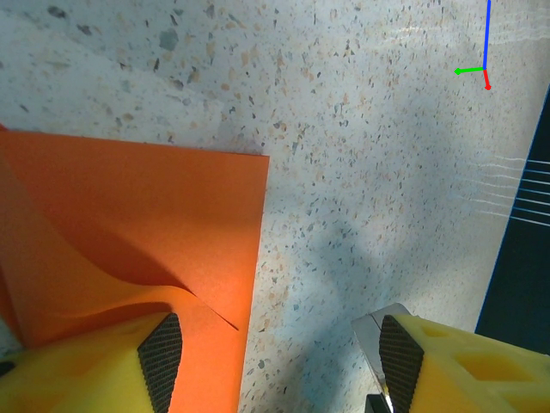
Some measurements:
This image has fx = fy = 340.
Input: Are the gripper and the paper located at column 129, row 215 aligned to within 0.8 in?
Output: No
